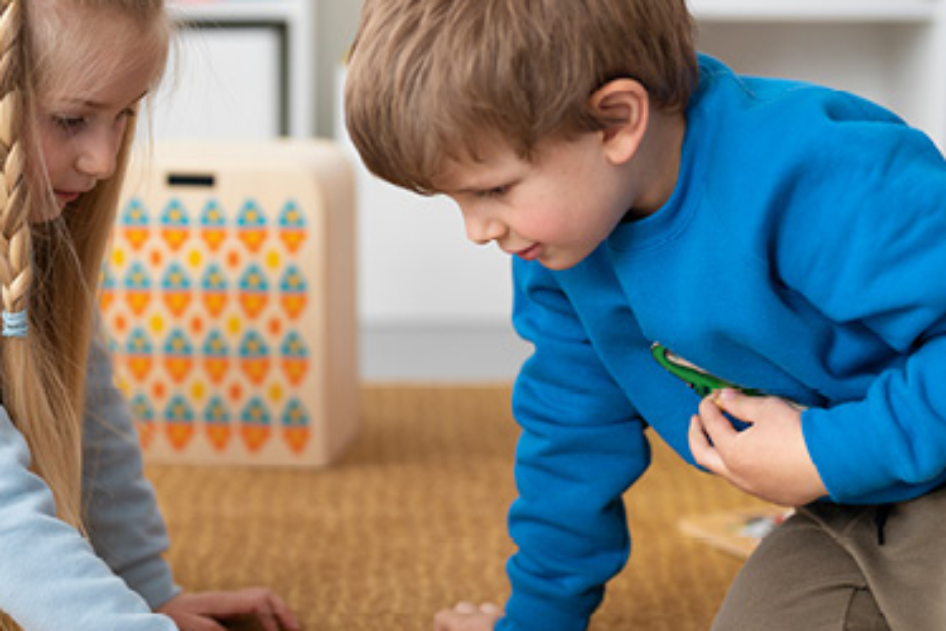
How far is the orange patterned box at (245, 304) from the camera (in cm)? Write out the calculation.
Endpoints: (229, 142), (229, 463)
Actual size ≈ 32.3 cm
Apparent size = 463 - 142 = 321 px
Focal length ≈ 1610 px
Depth = focal length × actual size / apparent size = 1610 × 32.3 / 321 = 162.0 cm
